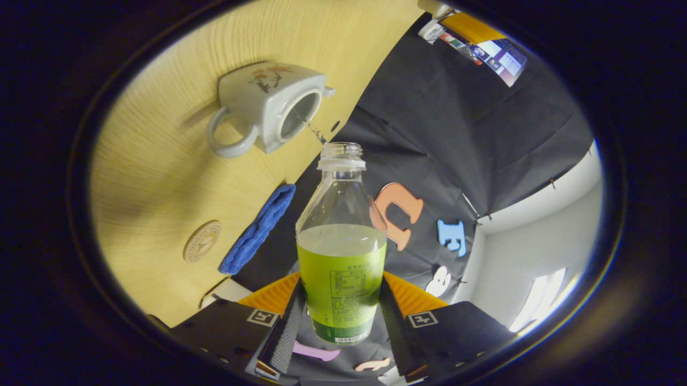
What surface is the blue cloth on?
It's on a light wood-grain tabletop.

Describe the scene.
A gripper with orange and black jaws holds a clear bottle partly filled with green liquid. Nearby are a white ceramic vessel with a handle, a blue cloth and a round wooden piece on a light wood table. Black sheeting and colorful letter shapes are also in view.

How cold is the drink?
The photo can't show the drink's temperature, so I can't tell.

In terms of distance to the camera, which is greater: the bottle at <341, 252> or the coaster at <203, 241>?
The coaster

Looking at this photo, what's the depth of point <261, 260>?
Approximately 55.3 centimeters

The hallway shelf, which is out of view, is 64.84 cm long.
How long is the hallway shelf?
64.84 cm

